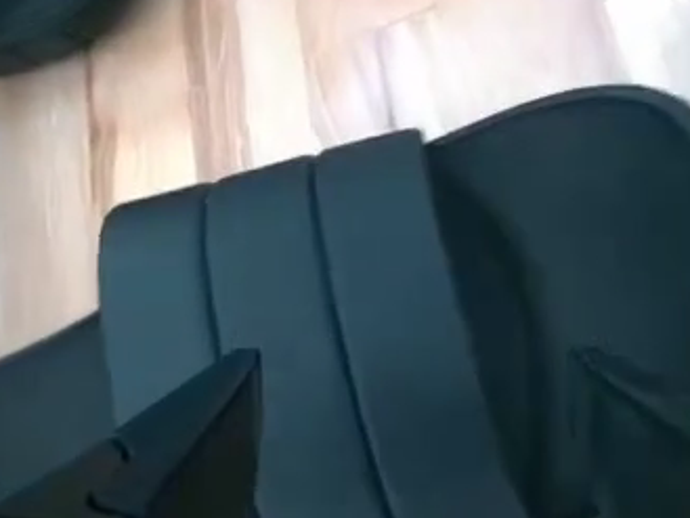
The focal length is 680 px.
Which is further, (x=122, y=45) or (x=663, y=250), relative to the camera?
(x=122, y=45)

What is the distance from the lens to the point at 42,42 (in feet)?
0.85

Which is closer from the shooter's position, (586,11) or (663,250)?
(663,250)

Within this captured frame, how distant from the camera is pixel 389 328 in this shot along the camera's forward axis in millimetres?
138

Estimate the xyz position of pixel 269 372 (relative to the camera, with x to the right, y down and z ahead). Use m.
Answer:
(-0.016, 0.024, 0.142)

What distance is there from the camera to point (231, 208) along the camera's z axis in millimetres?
157

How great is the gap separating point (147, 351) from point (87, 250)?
0.12 m

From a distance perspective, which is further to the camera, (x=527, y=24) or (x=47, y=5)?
(x=47, y=5)

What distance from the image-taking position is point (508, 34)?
200 millimetres

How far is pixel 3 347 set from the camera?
0.855 ft

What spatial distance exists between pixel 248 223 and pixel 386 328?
0.04 m

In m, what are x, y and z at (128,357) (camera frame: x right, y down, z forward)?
(-0.048, 0.022, 0.152)

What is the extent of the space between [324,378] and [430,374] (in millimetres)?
22

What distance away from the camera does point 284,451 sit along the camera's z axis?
5.46 inches

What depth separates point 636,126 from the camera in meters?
0.16

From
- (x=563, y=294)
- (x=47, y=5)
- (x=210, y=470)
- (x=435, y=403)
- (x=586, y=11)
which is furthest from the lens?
(x=47, y=5)

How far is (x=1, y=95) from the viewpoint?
0.29m

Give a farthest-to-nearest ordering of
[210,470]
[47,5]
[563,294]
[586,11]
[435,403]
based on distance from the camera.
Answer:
[47,5], [586,11], [563,294], [435,403], [210,470]

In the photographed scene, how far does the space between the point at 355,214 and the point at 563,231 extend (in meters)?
0.05

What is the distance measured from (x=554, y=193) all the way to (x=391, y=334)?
57 millimetres

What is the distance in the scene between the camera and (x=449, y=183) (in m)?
0.17

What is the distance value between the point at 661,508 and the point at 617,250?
0.09 metres

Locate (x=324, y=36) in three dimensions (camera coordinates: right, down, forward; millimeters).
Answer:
(-7, -75, 228)
